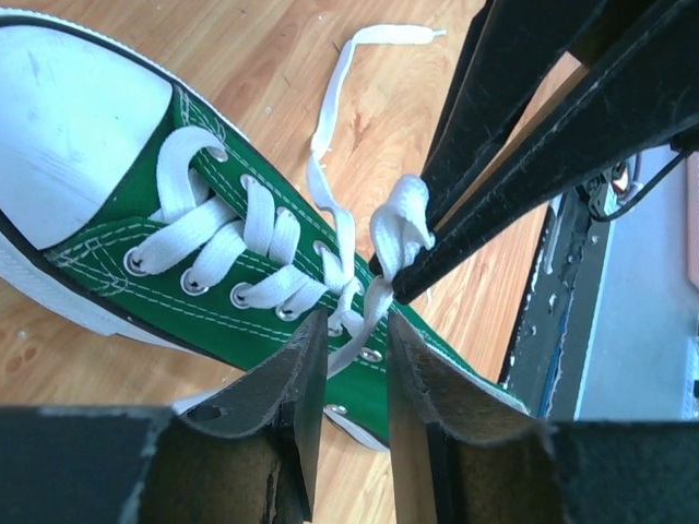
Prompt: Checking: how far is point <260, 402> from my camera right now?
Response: about 81 mm

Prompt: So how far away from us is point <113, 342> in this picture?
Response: about 178 mm

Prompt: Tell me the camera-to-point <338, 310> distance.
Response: about 167 mm

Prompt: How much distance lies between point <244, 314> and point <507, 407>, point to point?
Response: about 108 mm

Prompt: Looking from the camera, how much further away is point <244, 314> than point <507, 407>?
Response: about 87 mm

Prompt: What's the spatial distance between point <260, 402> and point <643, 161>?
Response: about 679 mm

